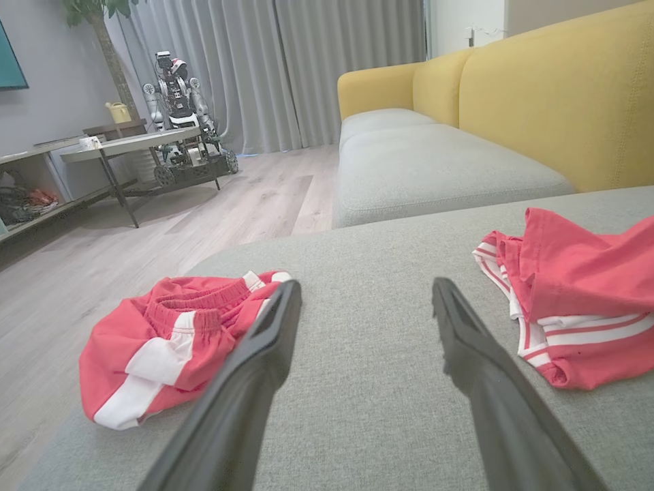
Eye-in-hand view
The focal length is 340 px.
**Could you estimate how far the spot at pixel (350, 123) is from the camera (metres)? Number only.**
2.224

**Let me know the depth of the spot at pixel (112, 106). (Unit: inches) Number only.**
104.2

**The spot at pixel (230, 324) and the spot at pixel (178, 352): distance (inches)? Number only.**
2.3

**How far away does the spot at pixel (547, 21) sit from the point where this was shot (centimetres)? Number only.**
121.3

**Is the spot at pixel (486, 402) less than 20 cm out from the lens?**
yes

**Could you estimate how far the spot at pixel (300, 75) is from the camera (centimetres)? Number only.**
341.3

